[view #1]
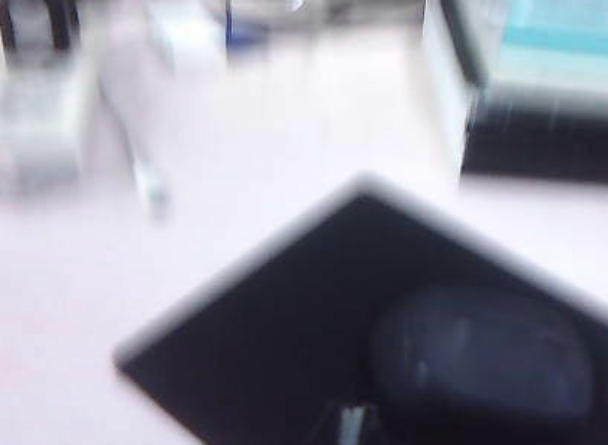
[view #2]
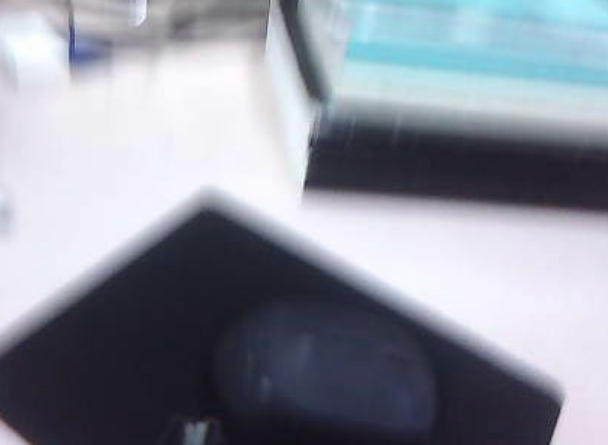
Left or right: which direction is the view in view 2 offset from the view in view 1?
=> right
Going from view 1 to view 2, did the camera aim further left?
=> no
